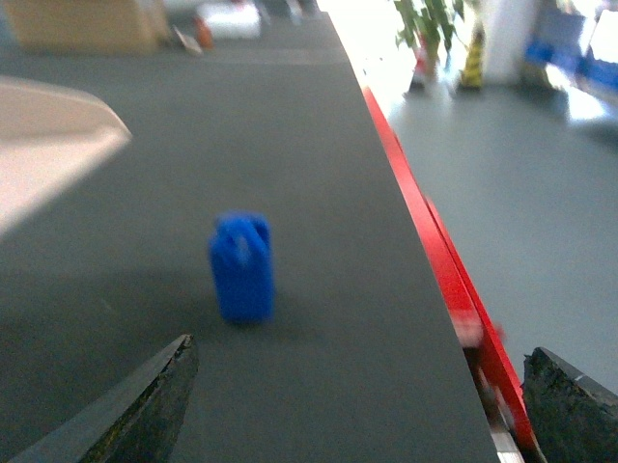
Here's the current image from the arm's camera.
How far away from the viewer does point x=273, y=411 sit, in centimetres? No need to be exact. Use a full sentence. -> The camera is separated from point x=273, y=411 by 28cm.
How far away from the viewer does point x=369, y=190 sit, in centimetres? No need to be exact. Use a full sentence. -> The camera is separated from point x=369, y=190 by 55cm.
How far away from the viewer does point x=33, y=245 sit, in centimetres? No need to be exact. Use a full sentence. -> The camera is separated from point x=33, y=245 by 43cm.
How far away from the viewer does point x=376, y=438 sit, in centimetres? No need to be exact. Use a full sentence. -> The camera is separated from point x=376, y=438 by 26cm.
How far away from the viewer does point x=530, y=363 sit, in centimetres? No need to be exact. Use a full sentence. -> The camera is separated from point x=530, y=363 by 10cm.
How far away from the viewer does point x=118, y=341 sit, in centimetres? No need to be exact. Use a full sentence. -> The camera is separated from point x=118, y=341 by 33cm.
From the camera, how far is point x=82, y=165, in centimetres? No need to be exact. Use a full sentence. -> Point x=82, y=165 lies at roughly 31cm from the camera.
